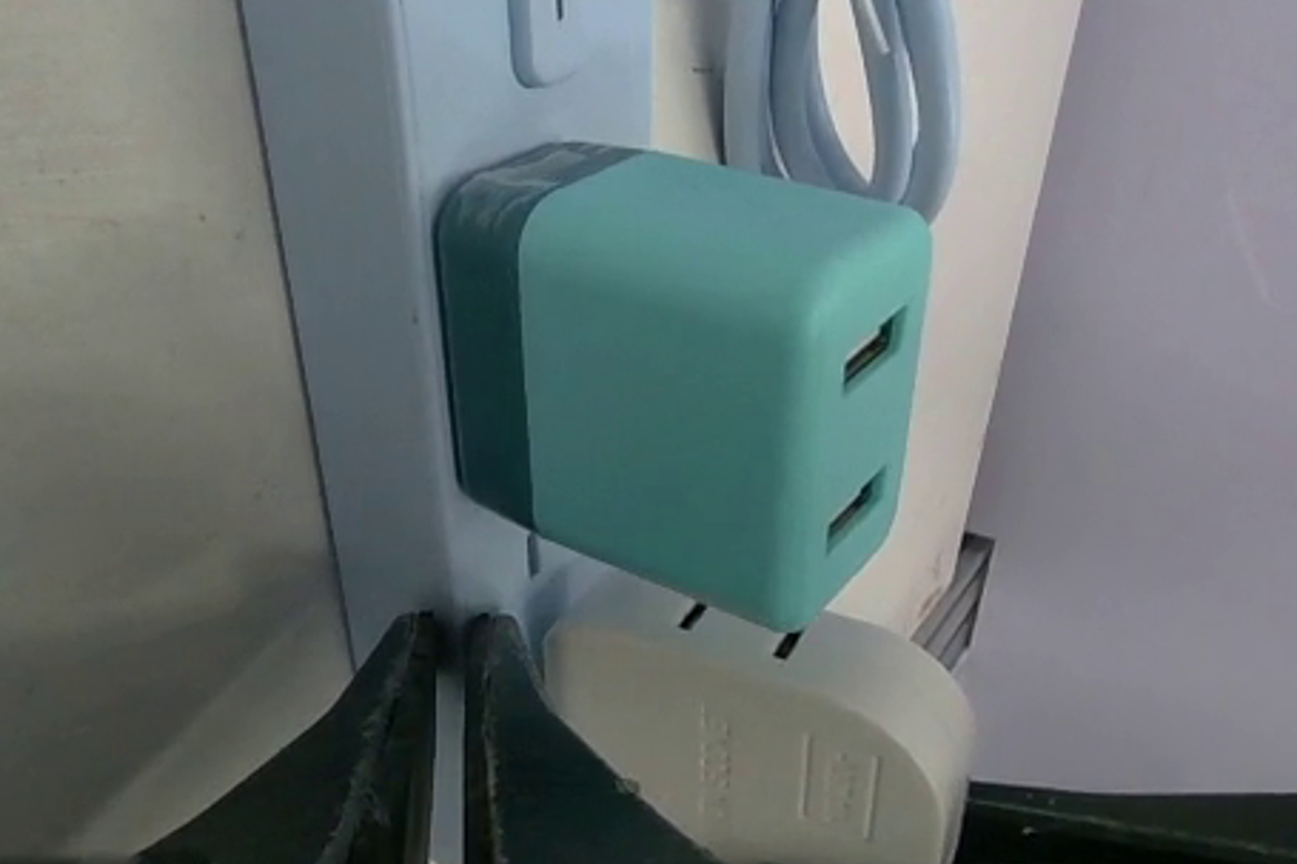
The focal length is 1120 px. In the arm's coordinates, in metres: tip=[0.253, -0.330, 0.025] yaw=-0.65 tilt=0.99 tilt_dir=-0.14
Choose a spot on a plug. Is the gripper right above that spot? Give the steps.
Plug: pixel (813, 745)
Spot straight below the gripper: (353, 587)
Gap right in the image ≈ 0.008 m
Gap up in the image ≈ -0.001 m
Image right, in the arm's axes = (cos(yaw), sin(yaw)) = (cos(-0.65), sin(-0.65)) = (0.796, -0.605)
Image up, in the arm's axes = (-sin(yaw), cos(yaw)) = (0.605, 0.796)
Move = gap right × image right + gap up × image up = 0.008 × (0.796, -0.605) + (-0.001) × (0.605, 0.796) = (0.006, -0.006) m
Goal = tip + move = (0.253, -0.330) + (0.006, -0.006) = (0.259, -0.336) m
Distance to move = √(0.006² + (-0.006)²) = 0.008 m
Lined up (within 0.02 m)? 0.008 < 0.02, so yes
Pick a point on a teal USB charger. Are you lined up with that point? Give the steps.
Teal USB charger: pixel (685, 337)
Spot straight below the gripper: (353, 587)
Gap right in the image ≈ -0.007 m, ignoring height (the point only appears right of the landing spot because of the viewpoint)
Gap up in the image ≈ 0.050 m
Image right, in the arm's axes = (cos(yaw), sin(yaw)) = (cos(-0.65), sin(-0.65)) = (0.796, -0.605)
Image up, in the arm's axes = (-sin(yaw), cos(yaw)) = (0.605, 0.796)
Move = gap right × image right + gap up × image up = -0.007 × (0.796, -0.605) + 0.050 × (0.605, 0.796) = (0.025, 0.044) m
Goal = tip + move = (0.253, -0.330) + (0.025, 0.044) = (0.278, -0.286) m
Distance to move = √(0.025² + 0.044²) = 0.051 m
Lined up (within 0.02 m)? 0.051 ≥ 0.02, so no
